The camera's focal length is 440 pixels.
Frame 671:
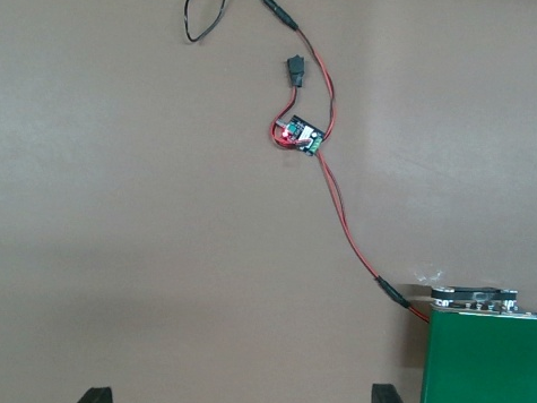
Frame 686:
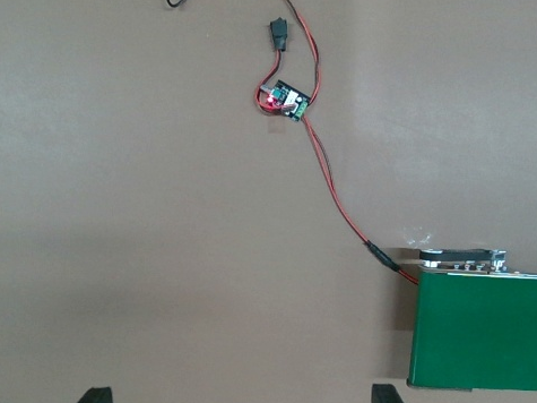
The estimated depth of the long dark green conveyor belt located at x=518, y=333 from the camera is 54 cm.
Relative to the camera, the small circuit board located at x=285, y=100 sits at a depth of 57 cm.
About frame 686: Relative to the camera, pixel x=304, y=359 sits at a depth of 61 cm.
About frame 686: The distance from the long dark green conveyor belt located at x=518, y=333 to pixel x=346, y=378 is 23 cm.
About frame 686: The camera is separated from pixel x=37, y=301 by 60 cm.
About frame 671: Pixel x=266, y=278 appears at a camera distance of 59 cm.
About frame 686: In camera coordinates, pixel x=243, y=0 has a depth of 57 cm.
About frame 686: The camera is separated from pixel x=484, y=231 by 60 cm.
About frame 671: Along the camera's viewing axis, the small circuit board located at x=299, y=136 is 58 cm out.
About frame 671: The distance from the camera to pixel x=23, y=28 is 58 cm.
